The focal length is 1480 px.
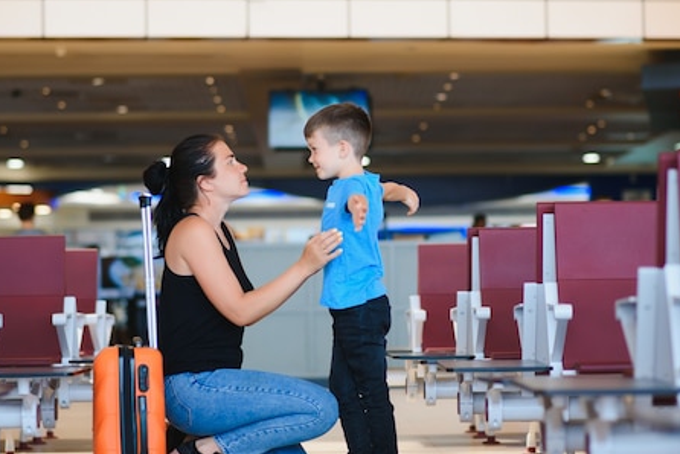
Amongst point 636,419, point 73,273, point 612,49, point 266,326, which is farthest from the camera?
point 612,49

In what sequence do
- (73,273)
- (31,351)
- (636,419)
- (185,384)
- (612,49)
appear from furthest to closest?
(612,49)
(73,273)
(31,351)
(185,384)
(636,419)

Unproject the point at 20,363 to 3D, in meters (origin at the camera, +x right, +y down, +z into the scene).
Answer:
(-1.58, 0.68, 7.26)

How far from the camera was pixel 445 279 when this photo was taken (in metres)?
9.74

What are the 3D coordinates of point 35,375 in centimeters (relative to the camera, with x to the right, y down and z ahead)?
(-107, 52, 516)

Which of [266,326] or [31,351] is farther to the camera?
[266,326]

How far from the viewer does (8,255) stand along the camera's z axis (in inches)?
316

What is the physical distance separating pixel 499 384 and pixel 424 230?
23.6 metres

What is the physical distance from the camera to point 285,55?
60.9ft

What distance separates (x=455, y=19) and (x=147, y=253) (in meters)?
12.3

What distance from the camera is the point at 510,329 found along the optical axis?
8007 millimetres

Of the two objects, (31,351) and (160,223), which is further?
(31,351)

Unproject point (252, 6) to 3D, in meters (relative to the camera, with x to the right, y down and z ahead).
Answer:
(-1.01, -2.53, 16.89)

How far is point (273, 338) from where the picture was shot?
1432 centimetres

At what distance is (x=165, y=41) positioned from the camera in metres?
17.2

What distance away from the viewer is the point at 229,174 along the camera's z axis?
17.5 ft

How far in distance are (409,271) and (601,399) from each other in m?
11.3

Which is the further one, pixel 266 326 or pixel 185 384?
pixel 266 326

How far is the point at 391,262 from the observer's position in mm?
14827

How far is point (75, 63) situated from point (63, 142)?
26.6ft

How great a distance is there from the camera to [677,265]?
386 cm

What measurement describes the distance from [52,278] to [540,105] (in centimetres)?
1593

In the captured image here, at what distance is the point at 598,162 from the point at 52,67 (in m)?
13.9
